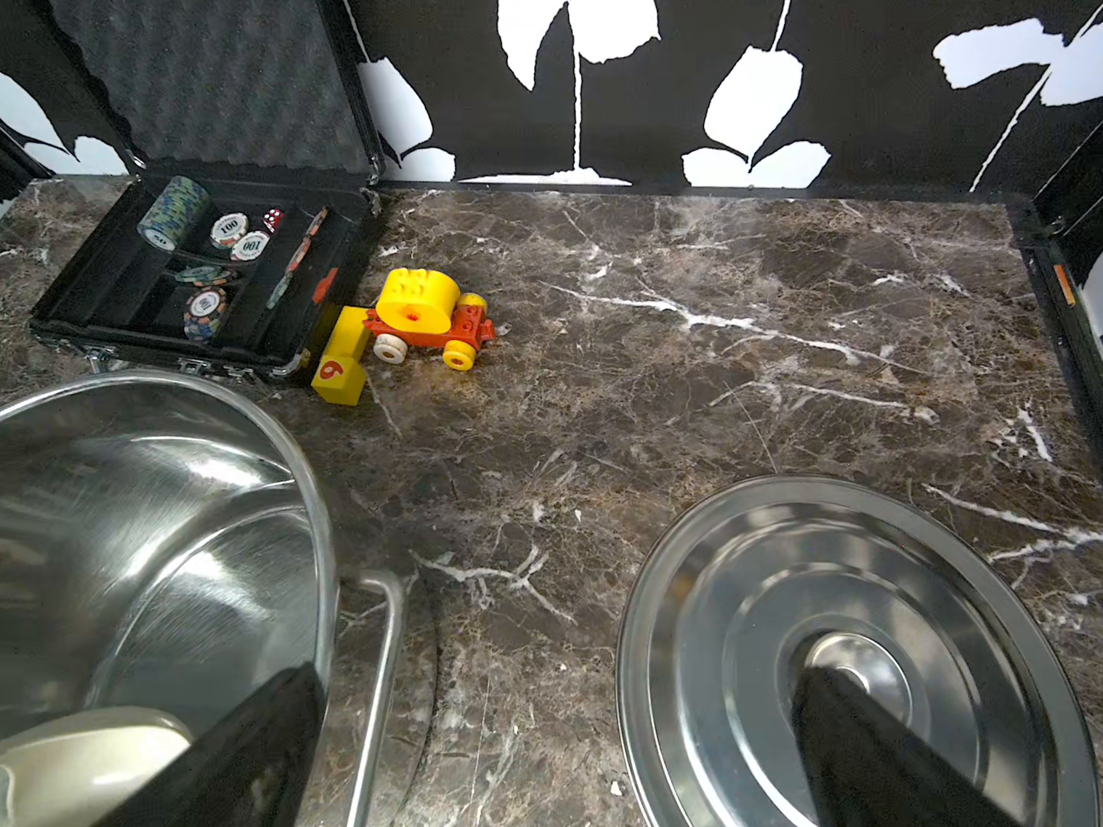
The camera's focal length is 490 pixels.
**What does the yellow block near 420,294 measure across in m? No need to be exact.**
0.06

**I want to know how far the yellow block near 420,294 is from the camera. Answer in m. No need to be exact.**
0.39

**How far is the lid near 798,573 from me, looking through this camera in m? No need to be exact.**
0.32

